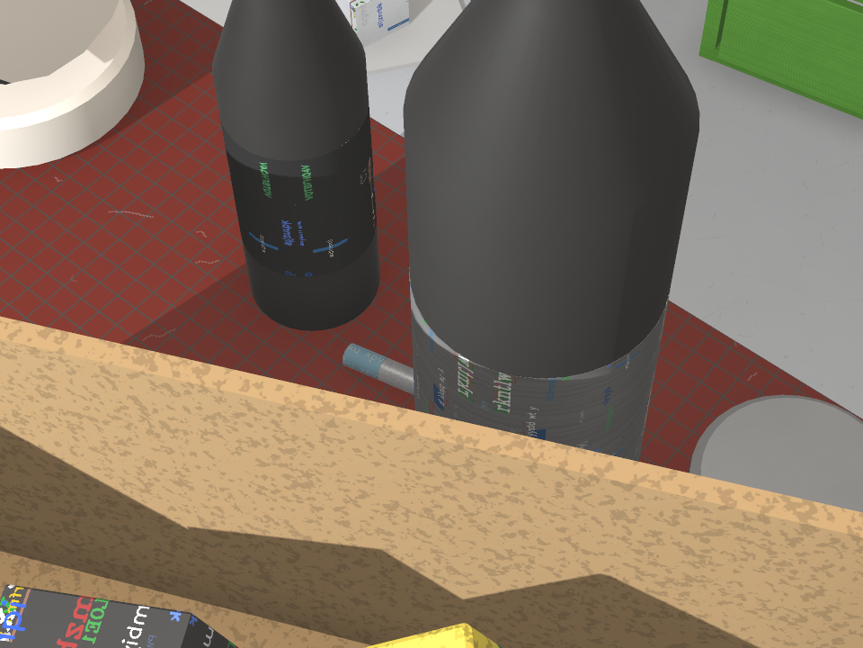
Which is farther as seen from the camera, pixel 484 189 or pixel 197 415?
pixel 197 415

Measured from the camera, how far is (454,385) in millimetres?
526

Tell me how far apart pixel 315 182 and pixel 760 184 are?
1.066m

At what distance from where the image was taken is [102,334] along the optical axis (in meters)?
0.705

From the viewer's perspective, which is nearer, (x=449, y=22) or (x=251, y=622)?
(x=251, y=622)

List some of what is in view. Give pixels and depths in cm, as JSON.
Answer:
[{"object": "battery", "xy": [379, 367], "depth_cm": 68.1}]

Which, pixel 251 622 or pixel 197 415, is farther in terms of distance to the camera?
pixel 251 622

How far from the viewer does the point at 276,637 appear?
2.020ft

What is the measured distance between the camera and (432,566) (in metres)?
0.543

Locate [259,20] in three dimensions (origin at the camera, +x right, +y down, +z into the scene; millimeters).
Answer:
(-63, -111, 571)

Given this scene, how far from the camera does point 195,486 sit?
0.543 m

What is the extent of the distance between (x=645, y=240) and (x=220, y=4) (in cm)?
138.8

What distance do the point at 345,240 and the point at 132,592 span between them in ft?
0.554

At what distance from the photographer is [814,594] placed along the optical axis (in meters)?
0.486

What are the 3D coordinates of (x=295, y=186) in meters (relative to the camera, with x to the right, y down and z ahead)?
(-0.054, -0.055, 0.624)

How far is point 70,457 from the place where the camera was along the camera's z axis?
21.71 inches

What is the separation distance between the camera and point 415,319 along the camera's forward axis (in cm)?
52.9

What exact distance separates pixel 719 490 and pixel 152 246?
35.9 cm
